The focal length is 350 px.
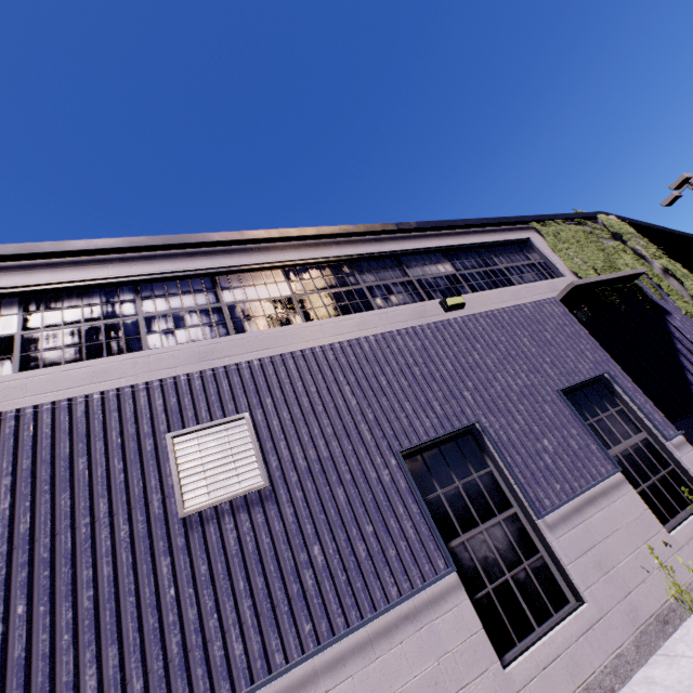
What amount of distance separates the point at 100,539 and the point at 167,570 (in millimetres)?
753

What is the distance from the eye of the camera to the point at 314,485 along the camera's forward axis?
434 centimetres

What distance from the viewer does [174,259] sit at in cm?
591

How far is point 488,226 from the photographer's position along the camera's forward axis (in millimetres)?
9141

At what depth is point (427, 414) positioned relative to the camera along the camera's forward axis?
5.35m

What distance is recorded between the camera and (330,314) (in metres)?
6.25

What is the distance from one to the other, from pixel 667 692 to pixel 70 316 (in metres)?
8.43

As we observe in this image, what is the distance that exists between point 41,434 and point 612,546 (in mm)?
7454

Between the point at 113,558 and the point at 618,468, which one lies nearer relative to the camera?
the point at 113,558

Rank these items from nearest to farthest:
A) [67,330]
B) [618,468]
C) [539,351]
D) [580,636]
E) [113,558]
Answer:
[113,558], [580,636], [67,330], [618,468], [539,351]

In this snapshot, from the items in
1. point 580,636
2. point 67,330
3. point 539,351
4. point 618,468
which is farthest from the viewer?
point 539,351

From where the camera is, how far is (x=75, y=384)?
14.2 ft

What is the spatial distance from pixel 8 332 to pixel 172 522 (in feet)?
11.5

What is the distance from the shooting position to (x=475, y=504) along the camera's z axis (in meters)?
4.87

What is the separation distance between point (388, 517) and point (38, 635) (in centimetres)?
351

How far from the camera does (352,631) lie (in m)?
3.56

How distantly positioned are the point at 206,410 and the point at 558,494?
5.16m

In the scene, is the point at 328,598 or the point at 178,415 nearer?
the point at 328,598

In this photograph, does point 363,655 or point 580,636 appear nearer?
point 363,655

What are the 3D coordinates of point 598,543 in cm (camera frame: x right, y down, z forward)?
(350, 273, 482)

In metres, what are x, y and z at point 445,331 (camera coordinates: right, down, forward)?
(1.86, -0.27, 6.50)

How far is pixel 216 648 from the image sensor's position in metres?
3.28

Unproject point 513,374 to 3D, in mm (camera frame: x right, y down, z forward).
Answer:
(3038, 501, 6293)
